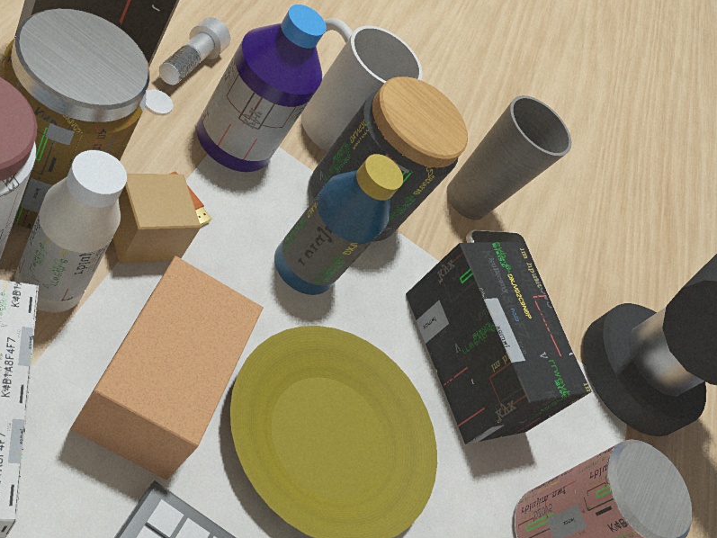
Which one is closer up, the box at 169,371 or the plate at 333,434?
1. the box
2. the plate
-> 1
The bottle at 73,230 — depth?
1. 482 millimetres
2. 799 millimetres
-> 1
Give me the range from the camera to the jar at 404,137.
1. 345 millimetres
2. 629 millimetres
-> 2
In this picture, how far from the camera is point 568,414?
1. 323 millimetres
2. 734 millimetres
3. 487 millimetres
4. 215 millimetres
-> 2
